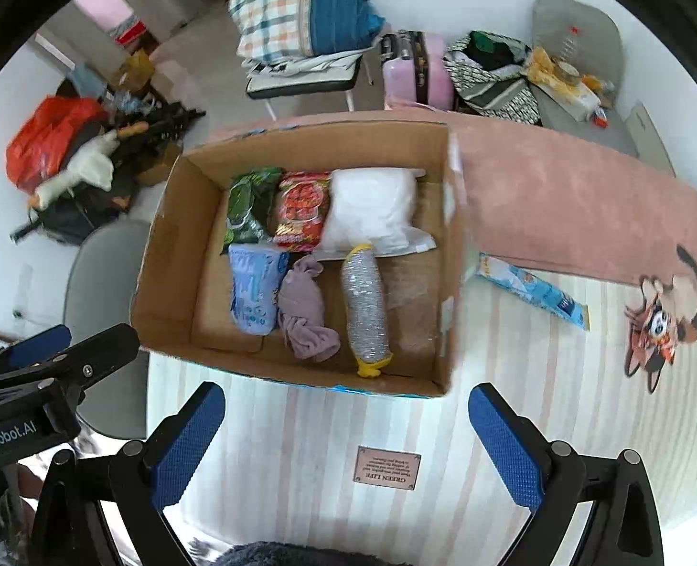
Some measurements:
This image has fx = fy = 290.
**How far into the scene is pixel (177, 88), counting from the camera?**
Around 1.773 meters

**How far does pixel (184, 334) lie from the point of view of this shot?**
Around 0.346 meters

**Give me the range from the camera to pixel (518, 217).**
Around 0.319 meters

